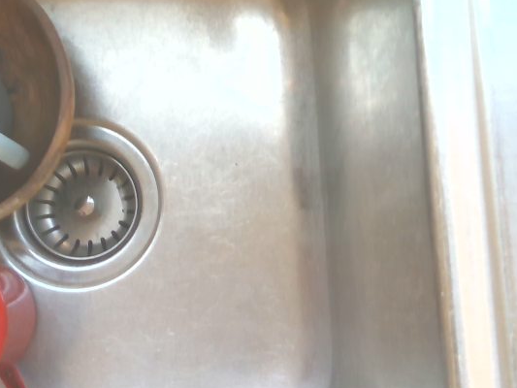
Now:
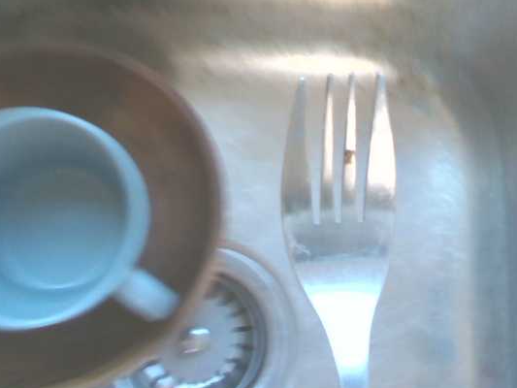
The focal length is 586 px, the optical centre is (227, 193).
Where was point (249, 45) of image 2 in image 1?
out of view
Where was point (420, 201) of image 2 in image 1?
[262, 68]
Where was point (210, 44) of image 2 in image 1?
out of view
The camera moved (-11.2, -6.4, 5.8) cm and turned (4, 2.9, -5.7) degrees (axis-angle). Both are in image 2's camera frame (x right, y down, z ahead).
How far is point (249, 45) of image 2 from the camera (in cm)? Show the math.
Match in image 1: out of view, so can't triangulate
Depth by eye ≈ 38.1 cm
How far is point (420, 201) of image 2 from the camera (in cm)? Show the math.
Match in image 1: (262, 68)
Lens distortion: small
Corrected for the turn = (262, 68) rotated by (-4, -2.9, 5.7) degrees = (242, 113)
Parallax in x = 242 − 420 = -178 px
Pixels from centre = 242 − 227 = 15 px
Depth = (focal length × move right − pixels from centre × move ahead) ÷ parallax = (586 × (-11.2) − 15 × 5.8) ÷ (-178) = (-6563.2 − 87) ÷ (-178) = -6650.2 ÷ (-178) = 37.4 cm
